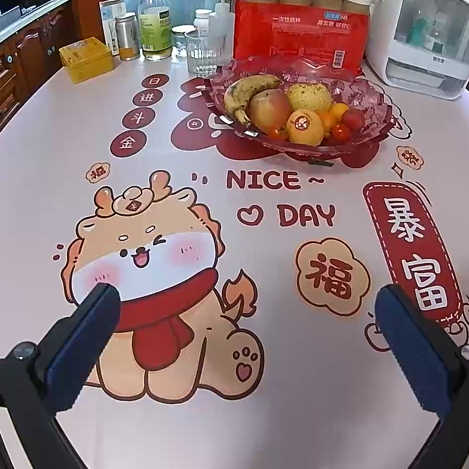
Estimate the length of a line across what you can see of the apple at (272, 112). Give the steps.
True span ≈ 5.8 cm
Opposite edges: (252, 98), (286, 121)
Span in the image = √((286 - 252)² + (121 - 98)²) = 41 px
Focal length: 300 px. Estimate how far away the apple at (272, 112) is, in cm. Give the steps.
Depth = focal length · true span / span in the image = 300 · 5.8 / 41 = 42.4 cm
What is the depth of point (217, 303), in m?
0.275
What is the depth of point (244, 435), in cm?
19.4
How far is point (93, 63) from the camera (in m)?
0.561
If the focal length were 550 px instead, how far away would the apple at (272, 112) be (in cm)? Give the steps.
Depth = focal length · true span / span in the image = 550 · 5.8 / 41 = 77.8 cm
